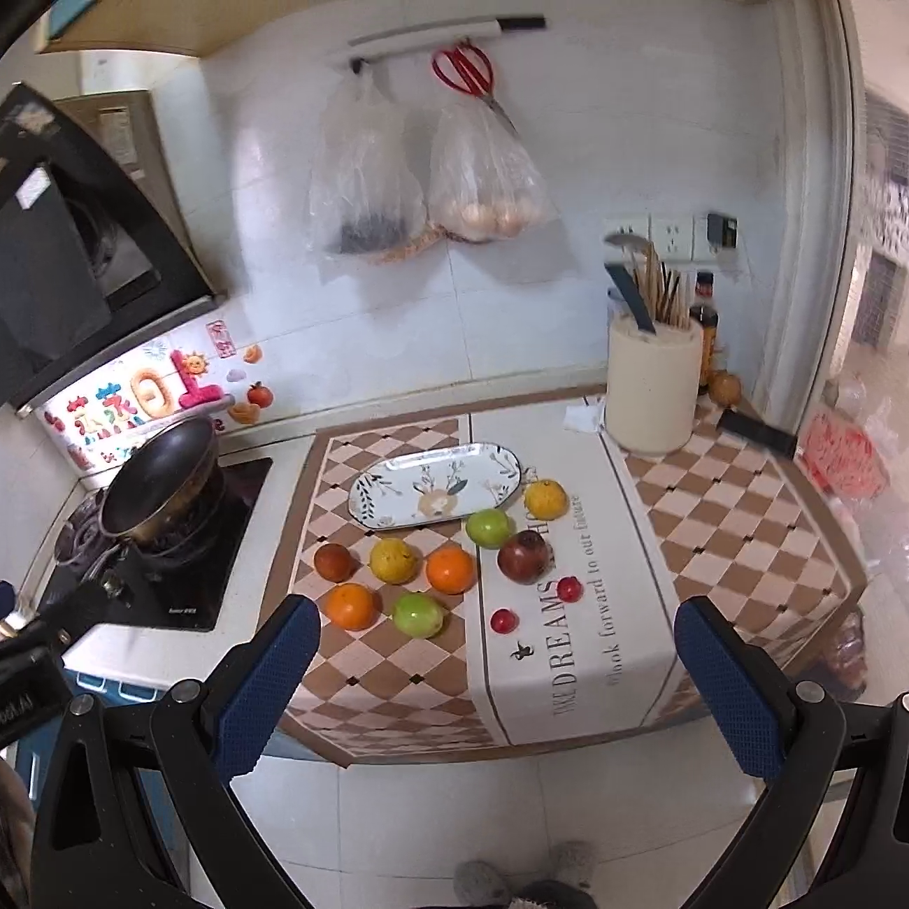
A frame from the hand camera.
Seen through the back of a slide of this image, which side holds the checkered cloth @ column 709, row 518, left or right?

left

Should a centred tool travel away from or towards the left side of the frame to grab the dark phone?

away from

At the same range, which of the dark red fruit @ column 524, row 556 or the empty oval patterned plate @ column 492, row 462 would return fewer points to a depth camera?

the dark red fruit

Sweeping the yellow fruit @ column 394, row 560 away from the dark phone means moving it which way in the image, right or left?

left

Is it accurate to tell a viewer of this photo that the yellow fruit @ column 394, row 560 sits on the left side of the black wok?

no

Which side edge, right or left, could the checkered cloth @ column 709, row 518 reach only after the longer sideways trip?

left

